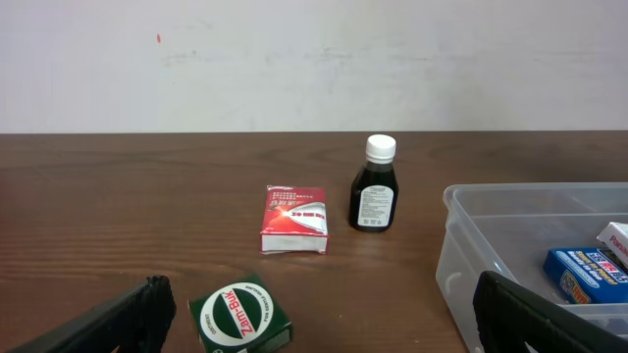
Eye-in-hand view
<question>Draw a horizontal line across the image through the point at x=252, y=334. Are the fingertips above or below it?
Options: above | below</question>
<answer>above</answer>
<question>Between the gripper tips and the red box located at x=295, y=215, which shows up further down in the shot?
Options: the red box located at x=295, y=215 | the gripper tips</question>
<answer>the gripper tips</answer>
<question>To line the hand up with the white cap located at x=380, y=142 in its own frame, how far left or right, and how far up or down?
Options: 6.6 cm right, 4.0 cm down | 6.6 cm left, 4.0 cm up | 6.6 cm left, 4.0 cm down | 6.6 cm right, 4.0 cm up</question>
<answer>6.6 cm right, 4.0 cm down</answer>
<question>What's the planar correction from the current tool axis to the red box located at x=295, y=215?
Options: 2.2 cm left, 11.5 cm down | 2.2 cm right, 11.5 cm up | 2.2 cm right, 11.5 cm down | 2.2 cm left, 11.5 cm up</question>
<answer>2.2 cm left, 11.5 cm down</answer>
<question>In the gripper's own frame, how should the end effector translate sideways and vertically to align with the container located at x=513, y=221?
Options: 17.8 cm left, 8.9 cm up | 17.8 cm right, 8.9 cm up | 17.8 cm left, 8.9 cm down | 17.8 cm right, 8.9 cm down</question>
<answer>17.8 cm right, 8.9 cm down</answer>
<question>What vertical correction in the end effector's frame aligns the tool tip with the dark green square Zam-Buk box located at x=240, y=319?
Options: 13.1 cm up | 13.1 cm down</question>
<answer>13.1 cm down</answer>
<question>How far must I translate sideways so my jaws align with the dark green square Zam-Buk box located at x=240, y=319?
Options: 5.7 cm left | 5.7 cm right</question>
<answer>5.7 cm left</answer>
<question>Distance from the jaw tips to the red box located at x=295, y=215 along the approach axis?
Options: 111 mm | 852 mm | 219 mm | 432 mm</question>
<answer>219 mm</answer>
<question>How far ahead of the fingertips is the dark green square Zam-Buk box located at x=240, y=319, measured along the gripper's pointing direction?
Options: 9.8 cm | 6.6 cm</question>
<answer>9.8 cm</answer>
